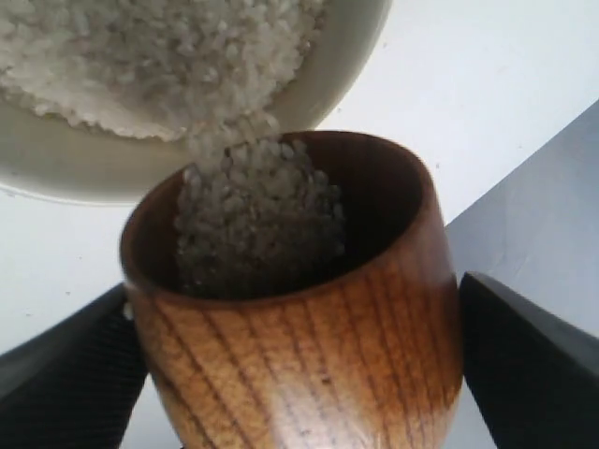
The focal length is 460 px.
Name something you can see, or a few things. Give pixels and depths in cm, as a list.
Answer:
- glossy brown wooden cup (310, 346): 7.5 cm

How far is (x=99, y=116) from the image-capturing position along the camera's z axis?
0.142 m

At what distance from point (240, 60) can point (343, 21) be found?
0.034 meters

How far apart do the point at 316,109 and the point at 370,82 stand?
0.086 m

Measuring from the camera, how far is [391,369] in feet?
0.271

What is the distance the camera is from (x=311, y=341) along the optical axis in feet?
0.244

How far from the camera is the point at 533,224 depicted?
558mm

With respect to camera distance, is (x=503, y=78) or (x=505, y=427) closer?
(x=505, y=427)

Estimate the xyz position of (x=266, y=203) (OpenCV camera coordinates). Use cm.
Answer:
(-0.8, -0.1, 11.4)

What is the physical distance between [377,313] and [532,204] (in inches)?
21.77

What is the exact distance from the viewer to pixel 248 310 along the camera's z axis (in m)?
0.071

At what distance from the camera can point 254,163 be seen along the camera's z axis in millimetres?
114

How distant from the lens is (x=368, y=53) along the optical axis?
14.2 cm

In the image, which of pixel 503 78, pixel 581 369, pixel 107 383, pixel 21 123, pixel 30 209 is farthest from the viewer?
pixel 503 78

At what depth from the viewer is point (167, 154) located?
0.512 feet

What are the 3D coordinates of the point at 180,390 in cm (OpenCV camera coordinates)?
(-2.1, 3.3, 8.4)

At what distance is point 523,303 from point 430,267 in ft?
0.088

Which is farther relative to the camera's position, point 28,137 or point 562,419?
point 28,137
